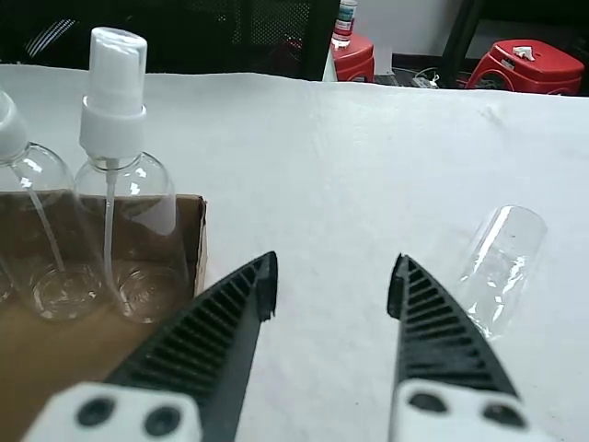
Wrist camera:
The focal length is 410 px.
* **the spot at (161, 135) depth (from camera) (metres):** 0.350
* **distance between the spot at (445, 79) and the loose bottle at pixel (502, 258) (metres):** 1.239
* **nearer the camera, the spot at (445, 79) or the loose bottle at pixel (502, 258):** loose bottle at pixel (502, 258)
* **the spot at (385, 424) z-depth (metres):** 0.203
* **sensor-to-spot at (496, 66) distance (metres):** 1.074
